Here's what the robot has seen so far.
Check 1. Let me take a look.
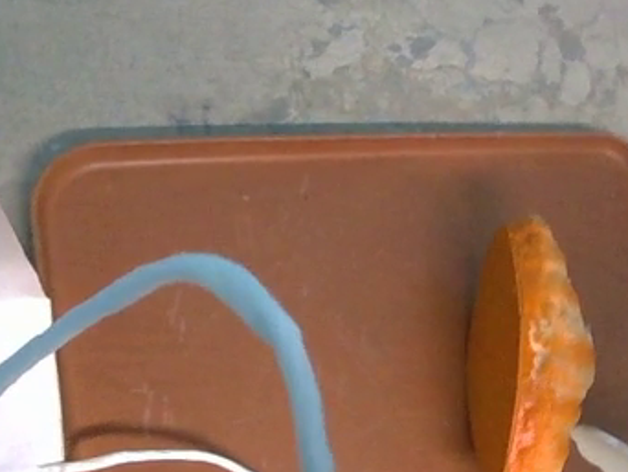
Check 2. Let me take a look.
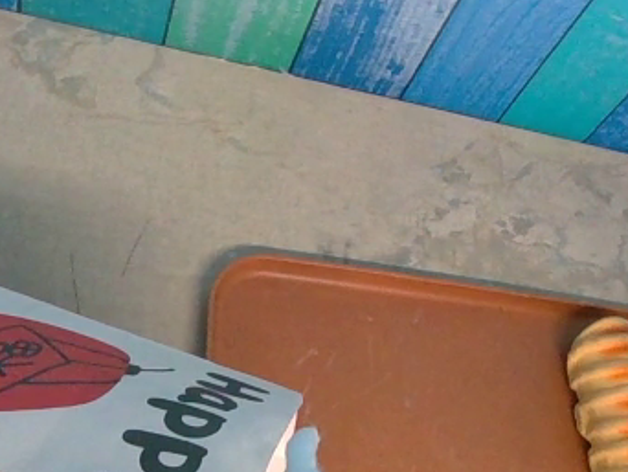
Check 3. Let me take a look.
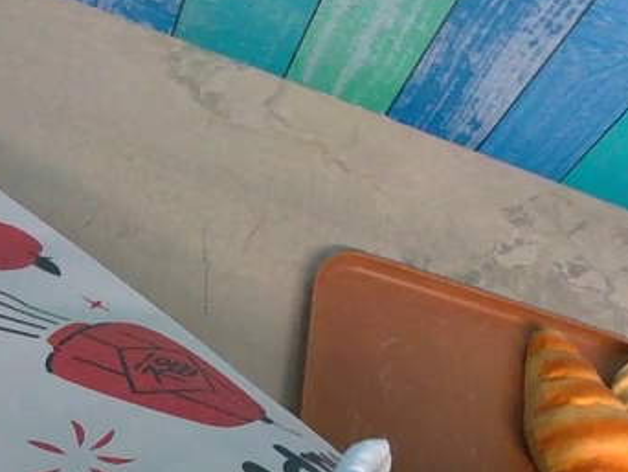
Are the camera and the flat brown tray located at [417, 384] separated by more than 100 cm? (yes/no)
no
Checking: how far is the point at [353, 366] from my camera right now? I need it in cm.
around 44.2 cm
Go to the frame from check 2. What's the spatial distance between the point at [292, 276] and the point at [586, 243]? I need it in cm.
around 25.2 cm
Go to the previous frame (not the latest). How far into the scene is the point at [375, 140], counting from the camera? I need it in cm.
around 52.4 cm
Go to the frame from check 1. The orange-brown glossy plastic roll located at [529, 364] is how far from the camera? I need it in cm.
around 31.1 cm
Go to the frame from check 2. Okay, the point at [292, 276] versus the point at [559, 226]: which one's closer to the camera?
the point at [292, 276]
